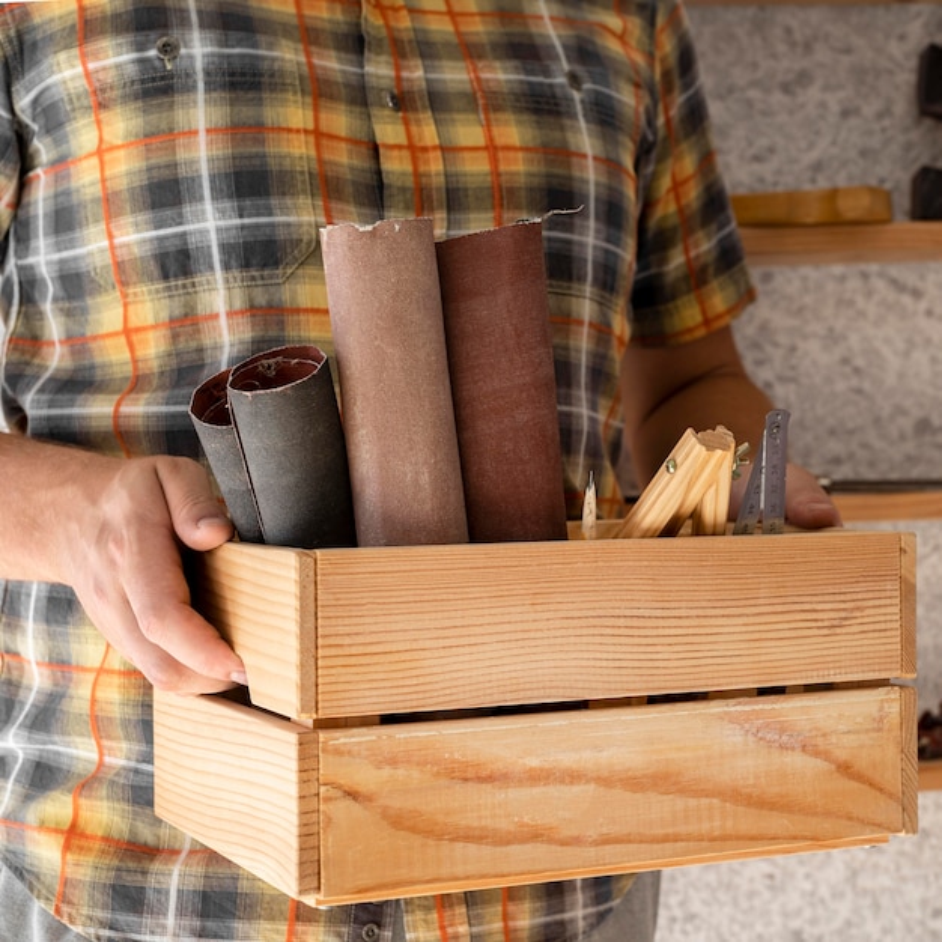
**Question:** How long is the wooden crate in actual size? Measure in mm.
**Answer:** About 352 mm

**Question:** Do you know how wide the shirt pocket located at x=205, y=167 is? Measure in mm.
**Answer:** About 119 mm

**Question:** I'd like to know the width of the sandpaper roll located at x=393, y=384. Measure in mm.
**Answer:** About 50 mm

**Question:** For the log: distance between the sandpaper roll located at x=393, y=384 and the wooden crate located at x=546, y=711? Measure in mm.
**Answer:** About 170 mm

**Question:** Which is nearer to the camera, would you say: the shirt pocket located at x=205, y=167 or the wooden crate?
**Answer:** The wooden crate

